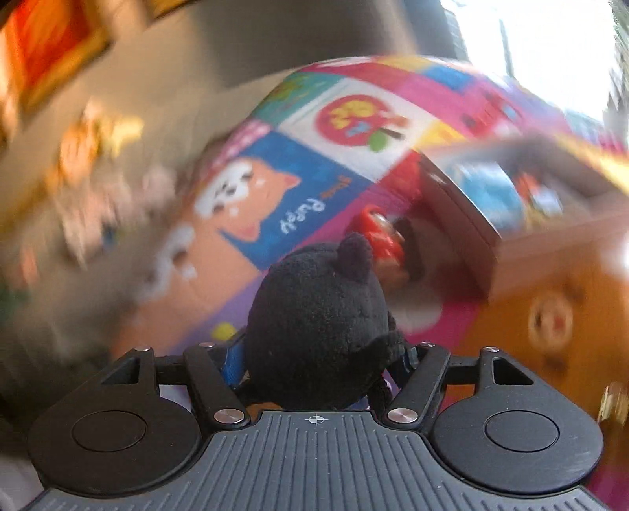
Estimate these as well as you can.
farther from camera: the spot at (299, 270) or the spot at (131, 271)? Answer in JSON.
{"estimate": "spot at (131, 271)"}
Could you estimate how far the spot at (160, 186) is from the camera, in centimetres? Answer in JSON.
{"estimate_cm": 87.9}
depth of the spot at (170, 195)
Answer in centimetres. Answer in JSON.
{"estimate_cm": 89.9}
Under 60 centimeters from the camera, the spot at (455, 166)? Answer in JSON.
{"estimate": true}
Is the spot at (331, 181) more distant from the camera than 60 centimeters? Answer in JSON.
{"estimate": false}
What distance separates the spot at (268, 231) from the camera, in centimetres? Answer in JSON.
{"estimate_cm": 34.0}
